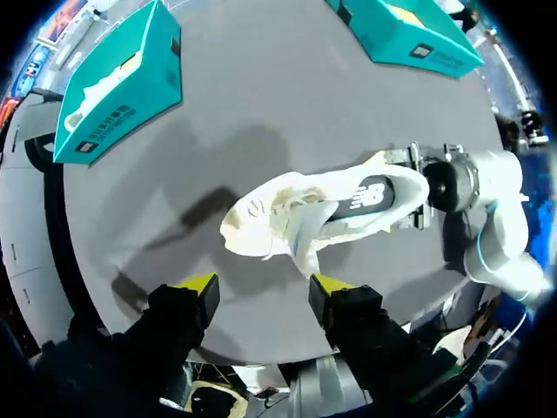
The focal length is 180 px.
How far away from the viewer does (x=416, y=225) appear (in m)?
0.214

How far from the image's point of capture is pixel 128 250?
1.091ft

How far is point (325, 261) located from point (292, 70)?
1.142 feet

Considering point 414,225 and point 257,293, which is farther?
point 257,293

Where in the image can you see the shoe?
(286, 204)

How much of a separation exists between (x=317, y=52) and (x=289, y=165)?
0.813ft

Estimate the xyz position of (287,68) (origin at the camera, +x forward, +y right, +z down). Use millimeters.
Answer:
(269, 31, -257)

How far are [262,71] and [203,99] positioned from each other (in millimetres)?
122

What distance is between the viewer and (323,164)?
11.14 inches

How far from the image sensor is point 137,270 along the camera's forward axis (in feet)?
1.099

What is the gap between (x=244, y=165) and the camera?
0.294 m

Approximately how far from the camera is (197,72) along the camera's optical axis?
283 mm

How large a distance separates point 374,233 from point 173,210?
0.368 meters

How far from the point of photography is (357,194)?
24.4cm

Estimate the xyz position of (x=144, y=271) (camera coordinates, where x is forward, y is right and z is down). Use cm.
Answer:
(33.2, -28.9, 14.7)

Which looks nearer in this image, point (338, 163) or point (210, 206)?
point (338, 163)

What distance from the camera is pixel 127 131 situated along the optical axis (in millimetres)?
294

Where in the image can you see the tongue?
(307, 252)

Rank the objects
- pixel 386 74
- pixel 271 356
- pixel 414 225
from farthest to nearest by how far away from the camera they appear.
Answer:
pixel 271 356 > pixel 386 74 > pixel 414 225
